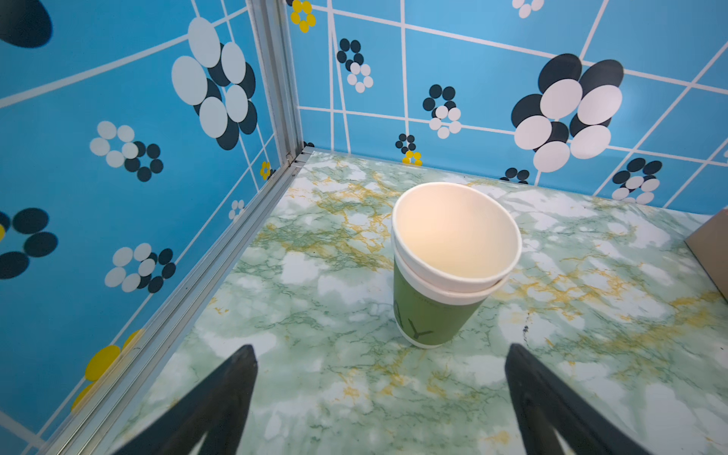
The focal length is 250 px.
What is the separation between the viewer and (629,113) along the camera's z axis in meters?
0.389

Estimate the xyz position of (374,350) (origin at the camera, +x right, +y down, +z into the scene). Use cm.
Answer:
(-0.1, 11.9, 23.7)

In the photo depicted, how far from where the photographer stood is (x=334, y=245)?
324mm

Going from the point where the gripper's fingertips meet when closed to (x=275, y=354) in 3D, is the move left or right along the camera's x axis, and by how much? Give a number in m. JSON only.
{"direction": "left", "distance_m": 0.090}

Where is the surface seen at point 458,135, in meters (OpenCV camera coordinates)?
(0.147, -0.131, 0.454)

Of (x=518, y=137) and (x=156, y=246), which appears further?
(x=518, y=137)

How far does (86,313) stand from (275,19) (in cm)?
38.6

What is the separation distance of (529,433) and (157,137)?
1.174ft

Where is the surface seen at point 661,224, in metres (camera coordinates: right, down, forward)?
(0.450, 0.016, 0.402)

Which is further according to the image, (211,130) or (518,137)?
(518,137)

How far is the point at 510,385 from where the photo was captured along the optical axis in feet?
0.306

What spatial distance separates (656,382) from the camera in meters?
0.235

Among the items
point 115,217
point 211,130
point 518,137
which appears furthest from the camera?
point 518,137

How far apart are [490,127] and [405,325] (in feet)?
1.169

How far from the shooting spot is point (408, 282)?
17.9cm

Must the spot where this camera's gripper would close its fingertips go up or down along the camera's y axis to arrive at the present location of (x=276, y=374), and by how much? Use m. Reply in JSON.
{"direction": "down", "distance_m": 0.078}

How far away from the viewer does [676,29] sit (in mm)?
321

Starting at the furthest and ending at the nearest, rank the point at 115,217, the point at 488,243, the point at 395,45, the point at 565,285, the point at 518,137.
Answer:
the point at 518,137 > the point at 395,45 > the point at 565,285 > the point at 115,217 > the point at 488,243

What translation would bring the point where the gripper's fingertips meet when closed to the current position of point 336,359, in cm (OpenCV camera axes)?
(-3.6, 7.3, 13.4)

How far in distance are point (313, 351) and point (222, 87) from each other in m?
0.324

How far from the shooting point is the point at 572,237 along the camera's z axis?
0.367 m

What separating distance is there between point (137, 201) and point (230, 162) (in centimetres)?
13.1

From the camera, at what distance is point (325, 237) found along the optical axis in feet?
1.087

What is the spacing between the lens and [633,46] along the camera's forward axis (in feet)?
1.109

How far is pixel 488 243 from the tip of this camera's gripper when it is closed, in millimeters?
142

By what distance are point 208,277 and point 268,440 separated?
0.189 meters

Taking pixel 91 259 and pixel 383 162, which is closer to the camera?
pixel 91 259
